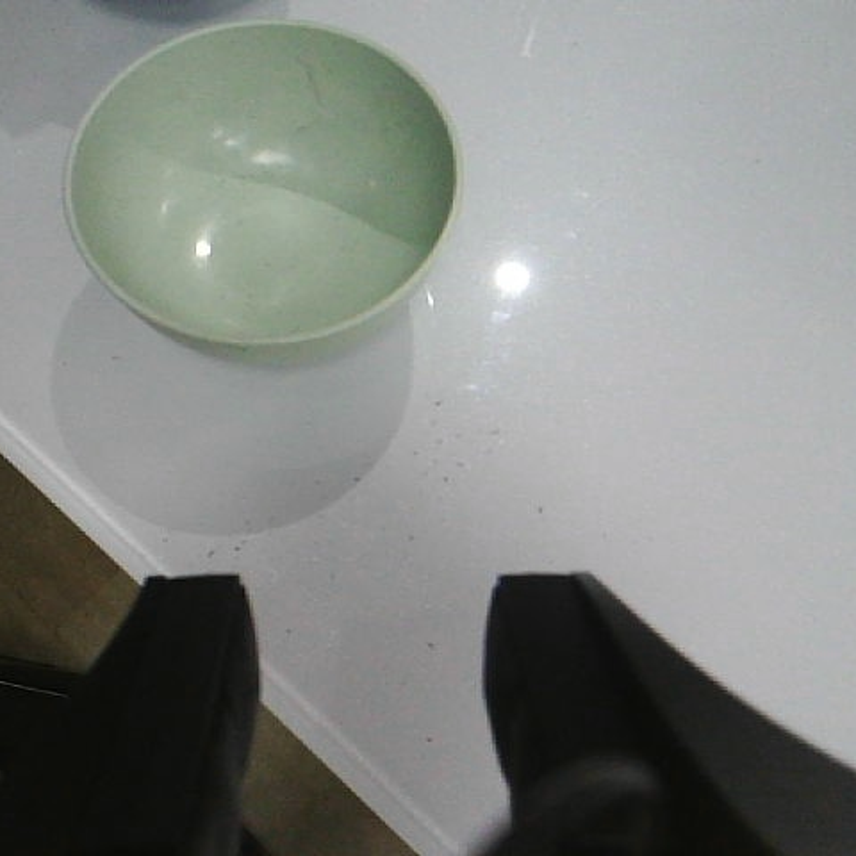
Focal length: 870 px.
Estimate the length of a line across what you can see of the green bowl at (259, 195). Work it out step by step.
True size ~ 12.8 cm
Opposite edges: (66, 182), (455, 182)
Apparent size = 455 - 66 = 389 px
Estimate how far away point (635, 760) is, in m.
0.082
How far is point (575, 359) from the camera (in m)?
0.329
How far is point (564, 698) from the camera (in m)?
0.089
